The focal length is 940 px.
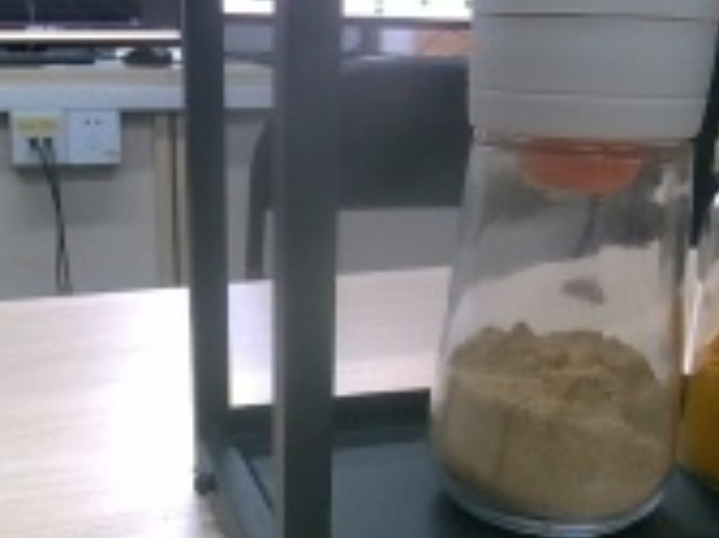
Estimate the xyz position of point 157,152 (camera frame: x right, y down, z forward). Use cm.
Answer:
(-35.9, -20.2, 166.5)

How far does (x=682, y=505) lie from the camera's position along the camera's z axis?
12.24 inches

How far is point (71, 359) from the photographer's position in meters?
0.48

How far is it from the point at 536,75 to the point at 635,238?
0.06 metres

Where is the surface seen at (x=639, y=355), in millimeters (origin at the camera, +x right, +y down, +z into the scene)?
(81, 26, 276)

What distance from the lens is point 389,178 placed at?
3.940 feet

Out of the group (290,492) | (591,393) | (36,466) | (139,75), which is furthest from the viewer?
(139,75)

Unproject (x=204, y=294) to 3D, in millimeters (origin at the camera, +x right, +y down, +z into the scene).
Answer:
(-58, 10, 346)

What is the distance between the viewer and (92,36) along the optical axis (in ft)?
6.33

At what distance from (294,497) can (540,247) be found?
0.347ft

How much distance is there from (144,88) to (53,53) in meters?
0.36

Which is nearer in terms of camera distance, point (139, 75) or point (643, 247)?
point (643, 247)

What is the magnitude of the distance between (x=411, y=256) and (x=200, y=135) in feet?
4.94

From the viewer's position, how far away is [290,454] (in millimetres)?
214

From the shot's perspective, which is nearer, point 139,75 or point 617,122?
point 617,122

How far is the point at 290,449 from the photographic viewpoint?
0.701 feet

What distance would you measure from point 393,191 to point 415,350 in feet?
2.33

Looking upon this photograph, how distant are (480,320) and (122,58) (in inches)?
66.25

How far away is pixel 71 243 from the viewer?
163.5 centimetres

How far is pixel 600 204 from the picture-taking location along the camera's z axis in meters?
0.27

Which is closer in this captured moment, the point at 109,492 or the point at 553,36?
the point at 553,36

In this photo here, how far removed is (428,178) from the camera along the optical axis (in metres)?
1.21

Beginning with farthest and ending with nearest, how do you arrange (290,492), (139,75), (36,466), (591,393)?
(139,75), (36,466), (591,393), (290,492)
